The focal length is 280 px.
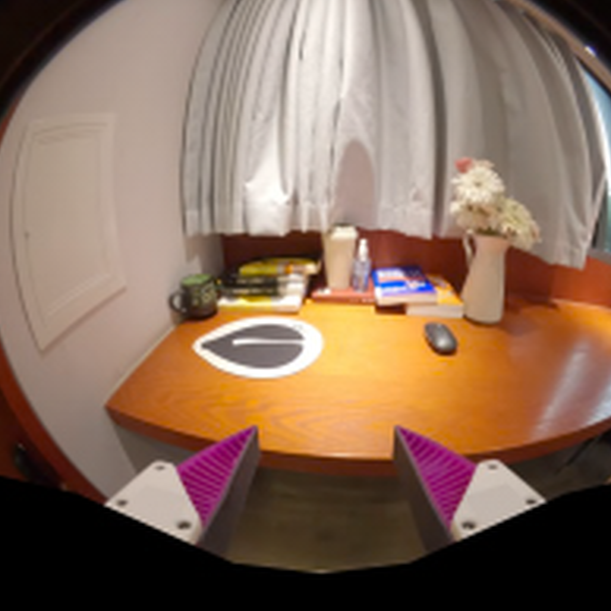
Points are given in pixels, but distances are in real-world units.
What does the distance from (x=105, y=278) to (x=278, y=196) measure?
39.1 centimetres

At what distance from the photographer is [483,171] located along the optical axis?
17.57 inches

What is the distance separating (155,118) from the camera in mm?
429

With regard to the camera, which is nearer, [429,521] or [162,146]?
[429,521]

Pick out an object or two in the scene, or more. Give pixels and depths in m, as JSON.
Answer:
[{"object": "pale vase", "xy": [486, 275], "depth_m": 0.548}, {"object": "table", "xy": [379, 407], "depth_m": 0.373}, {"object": "pale upright container", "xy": [341, 259], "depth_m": 0.695}, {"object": "mouse", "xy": [442, 338], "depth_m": 0.484}, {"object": "dark mug", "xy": [196, 297], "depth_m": 0.622}]

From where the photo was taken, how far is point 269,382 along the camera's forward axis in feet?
1.45

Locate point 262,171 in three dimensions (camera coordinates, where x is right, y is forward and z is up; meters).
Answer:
(-0.100, 0.571, 0.305)

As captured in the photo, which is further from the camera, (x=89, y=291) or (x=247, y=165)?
(x=247, y=165)

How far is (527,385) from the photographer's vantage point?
1.188 ft

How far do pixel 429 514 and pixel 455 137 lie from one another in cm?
74.7

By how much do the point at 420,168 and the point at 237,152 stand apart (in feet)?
1.36

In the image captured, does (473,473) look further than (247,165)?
No

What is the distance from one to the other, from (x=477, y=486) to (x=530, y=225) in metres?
0.60

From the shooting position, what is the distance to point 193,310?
629 millimetres

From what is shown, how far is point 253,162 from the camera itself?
56.3cm

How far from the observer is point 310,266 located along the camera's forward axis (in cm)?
69.3

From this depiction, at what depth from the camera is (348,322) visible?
611 mm

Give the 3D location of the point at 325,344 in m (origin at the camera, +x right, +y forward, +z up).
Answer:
(0.040, 0.534, -0.076)
